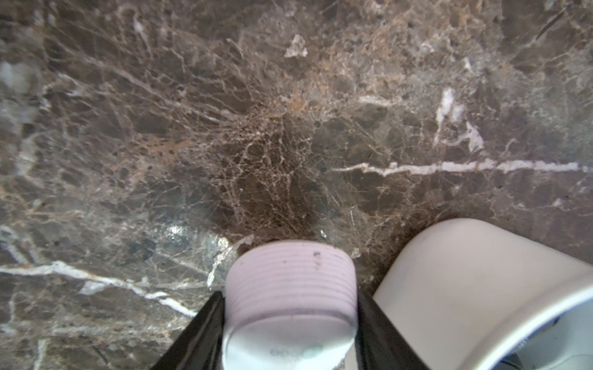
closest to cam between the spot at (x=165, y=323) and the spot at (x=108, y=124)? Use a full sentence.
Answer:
Comparing how far the spot at (x=165, y=323) and the spot at (x=108, y=124) are from the camera, the nearer is the spot at (x=108, y=124).
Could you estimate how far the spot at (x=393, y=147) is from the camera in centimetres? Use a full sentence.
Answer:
The distance between the lens and the spot at (x=393, y=147) is 11.3 cm.
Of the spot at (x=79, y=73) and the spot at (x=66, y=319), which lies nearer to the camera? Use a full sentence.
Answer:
Comparing how far the spot at (x=79, y=73) and the spot at (x=66, y=319) are from the camera, the nearer is the spot at (x=79, y=73).
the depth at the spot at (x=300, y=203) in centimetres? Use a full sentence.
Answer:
The spot at (x=300, y=203) appears at a camera distance of 11.5 cm.
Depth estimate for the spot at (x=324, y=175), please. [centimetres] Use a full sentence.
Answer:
The distance between the lens and the spot at (x=324, y=175) is 11.2 cm.
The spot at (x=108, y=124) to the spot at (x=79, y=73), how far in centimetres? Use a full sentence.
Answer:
Going straight from the spot at (x=108, y=124) to the spot at (x=79, y=73) covers 1.9 cm.
